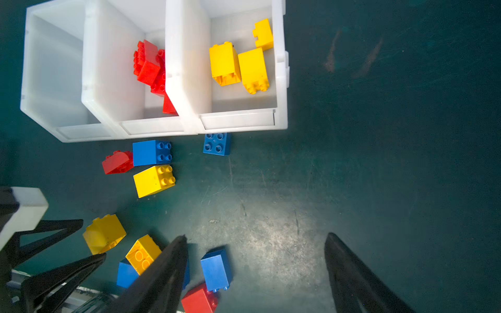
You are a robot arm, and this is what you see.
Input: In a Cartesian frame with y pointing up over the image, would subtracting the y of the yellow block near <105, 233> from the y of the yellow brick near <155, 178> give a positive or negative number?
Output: Positive
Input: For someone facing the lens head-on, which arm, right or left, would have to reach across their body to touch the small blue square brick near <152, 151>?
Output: Left
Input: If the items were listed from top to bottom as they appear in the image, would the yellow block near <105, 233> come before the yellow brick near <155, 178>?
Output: No
